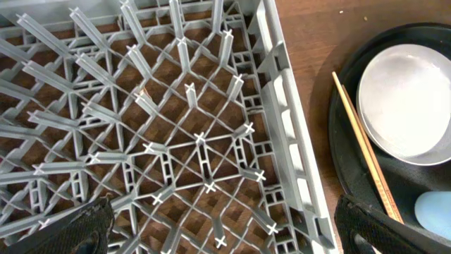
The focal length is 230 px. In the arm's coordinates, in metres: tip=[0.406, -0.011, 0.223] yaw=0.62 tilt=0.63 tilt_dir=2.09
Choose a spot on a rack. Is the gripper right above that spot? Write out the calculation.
Rack: at (289, 127)
Going straight down, the gripper lands at: (213, 180)
Gap right in the image ≈ 0.088 m
Gap up in the image ≈ 0.065 m
Image right, in the arm's axes = (cos(yaw), sin(yaw)) = (cos(0.62), sin(0.62)) = (0.814, 0.581)
Image up, in the arm's axes = (-sin(yaw), cos(yaw)) = (-0.581, 0.814)
Move = gap right · image right + gap up · image up = 0.088 · (0.814, 0.581) + 0.065 · (-0.581, 0.814) = (0.034, 0.104) m
Target = tip + move = (0.406, -0.011) + (0.034, 0.104) = (0.440, 0.093) m
Length of the move = √(0.034² + 0.104²) = 0.109 m
Lined up (within 0.02 m)? 0.109 ≥ 0.02, so no
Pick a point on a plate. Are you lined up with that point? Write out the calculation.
Plate: at (409, 106)
Going straight down, the gripper lands at: (213, 180)
Gap right in the image ≈ 0.308 m
Gap up in the image ≈ 0.115 m
Image right, in the arm's axes = (cos(yaw), sin(yaw)) = (cos(0.62), sin(0.62)) = (0.814, 0.581)
Image up, in the arm's axes = (-sin(yaw), cos(yaw)) = (-0.581, 0.814)
Move = gap right · image right + gap up · image up = 0.308 · (0.814, 0.581) + 0.115 · (-0.581, 0.814) = (0.184, 0.273) m
Target = tip + move = (0.406, -0.011) + (0.184, 0.273) = (0.590, 0.262) m
Length of the move = √(0.184² + 0.273²) = 0.329 m
Lined up (within 0.02 m)? 0.329 ≥ 0.02, so no
